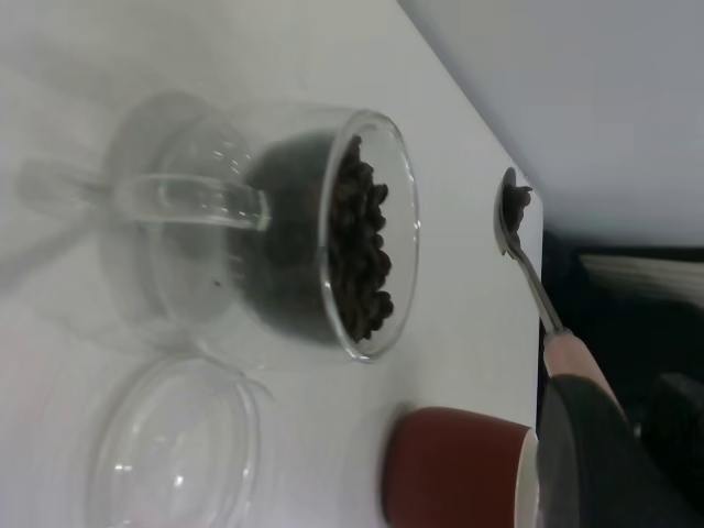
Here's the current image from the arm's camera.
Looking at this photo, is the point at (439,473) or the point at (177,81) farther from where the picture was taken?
Depth comparison of the point at (439,473) and the point at (177,81): the farther is the point at (439,473).

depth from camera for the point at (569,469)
The point at (569,469) has a depth from the camera of 95 mm.

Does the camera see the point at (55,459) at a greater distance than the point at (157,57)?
no

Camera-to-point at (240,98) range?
From where the picture was taken, the point at (240,98) is about 309 mm away.

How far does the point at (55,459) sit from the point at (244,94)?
The direct distance between the point at (244,94) and the point at (55,459) works out to 176 mm.

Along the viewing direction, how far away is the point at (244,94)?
The point at (244,94) lies at roughly 311 mm from the camera.

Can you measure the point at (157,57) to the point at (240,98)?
Measured in 3D, the distance from the point at (157,57) to the point at (240,98) is 54 mm.

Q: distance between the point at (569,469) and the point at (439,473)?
A straight line from the point at (569,469) to the point at (439,473) would be 349 mm long.

